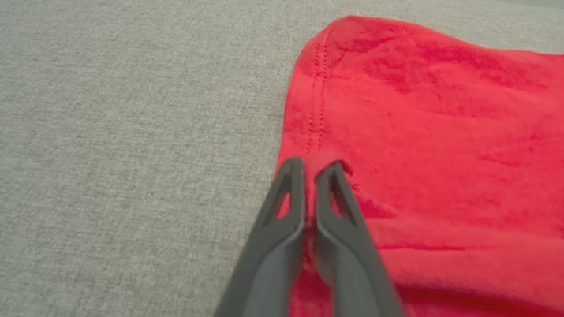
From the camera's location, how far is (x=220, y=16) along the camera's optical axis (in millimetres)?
246

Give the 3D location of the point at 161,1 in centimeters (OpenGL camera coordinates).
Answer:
(-8.1, 10.8, -26.0)

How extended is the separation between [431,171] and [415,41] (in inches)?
3.11

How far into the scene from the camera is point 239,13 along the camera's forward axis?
0.821 ft

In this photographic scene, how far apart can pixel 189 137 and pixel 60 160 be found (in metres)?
0.05

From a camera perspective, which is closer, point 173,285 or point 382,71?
point 173,285

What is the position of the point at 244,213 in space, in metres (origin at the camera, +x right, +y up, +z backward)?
(-0.014, -0.020, -0.145)

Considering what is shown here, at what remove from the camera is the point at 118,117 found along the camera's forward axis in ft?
0.58

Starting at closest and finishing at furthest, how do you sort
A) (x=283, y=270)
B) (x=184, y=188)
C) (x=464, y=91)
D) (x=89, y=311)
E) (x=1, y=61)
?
(x=283, y=270) → (x=89, y=311) → (x=184, y=188) → (x=464, y=91) → (x=1, y=61)

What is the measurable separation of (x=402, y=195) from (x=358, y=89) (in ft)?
0.21

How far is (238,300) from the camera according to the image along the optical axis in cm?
6.5

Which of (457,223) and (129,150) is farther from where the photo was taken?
(129,150)

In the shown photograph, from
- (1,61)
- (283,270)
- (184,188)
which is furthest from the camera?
(1,61)

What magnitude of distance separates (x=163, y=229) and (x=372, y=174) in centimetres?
8.3

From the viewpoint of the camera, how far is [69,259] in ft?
0.44

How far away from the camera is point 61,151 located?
0.17 m

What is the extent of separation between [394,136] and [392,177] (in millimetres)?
24

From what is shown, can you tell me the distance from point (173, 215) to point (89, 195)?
0.04 m

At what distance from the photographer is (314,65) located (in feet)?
0.65

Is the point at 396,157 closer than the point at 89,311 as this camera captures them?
No

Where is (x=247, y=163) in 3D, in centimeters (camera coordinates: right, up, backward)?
(-1.4, -0.1, -16.1)

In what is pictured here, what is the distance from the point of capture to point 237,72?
0.20 m

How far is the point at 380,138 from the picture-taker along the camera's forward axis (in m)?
0.17
